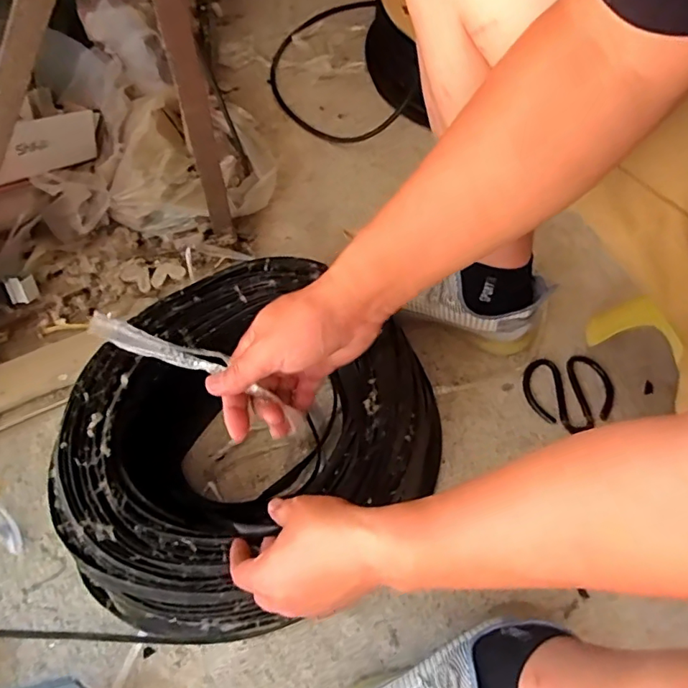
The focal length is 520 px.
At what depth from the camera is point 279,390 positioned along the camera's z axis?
1.552 ft

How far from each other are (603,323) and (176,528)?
0.604m

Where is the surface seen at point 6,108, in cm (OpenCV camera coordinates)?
(-33.9, -23.6, 51.9)

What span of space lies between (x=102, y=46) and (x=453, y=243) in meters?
0.781

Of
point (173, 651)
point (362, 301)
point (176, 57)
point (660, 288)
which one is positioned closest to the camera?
point (362, 301)

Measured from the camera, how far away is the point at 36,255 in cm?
74.4

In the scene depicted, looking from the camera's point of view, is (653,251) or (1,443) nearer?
(653,251)

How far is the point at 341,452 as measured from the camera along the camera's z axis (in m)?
0.550

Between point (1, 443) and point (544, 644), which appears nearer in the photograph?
point (544, 644)

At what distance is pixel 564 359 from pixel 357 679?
494 mm

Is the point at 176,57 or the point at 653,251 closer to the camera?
the point at 653,251

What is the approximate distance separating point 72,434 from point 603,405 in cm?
66.0

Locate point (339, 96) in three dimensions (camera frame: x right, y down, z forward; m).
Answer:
(-0.009, -0.459, 0.961)

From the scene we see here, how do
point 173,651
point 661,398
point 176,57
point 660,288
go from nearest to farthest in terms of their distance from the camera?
point 660,288
point 176,57
point 173,651
point 661,398

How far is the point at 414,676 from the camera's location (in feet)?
1.655

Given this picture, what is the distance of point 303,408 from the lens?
47.7 centimetres

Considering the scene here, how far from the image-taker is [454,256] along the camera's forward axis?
0.378 meters

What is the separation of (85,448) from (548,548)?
1.428ft

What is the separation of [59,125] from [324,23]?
581 millimetres

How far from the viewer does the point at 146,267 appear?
0.766 meters

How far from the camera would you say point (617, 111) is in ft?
1.061

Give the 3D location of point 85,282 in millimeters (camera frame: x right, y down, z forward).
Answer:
(-370, -88, 743)

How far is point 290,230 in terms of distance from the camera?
2.717 feet
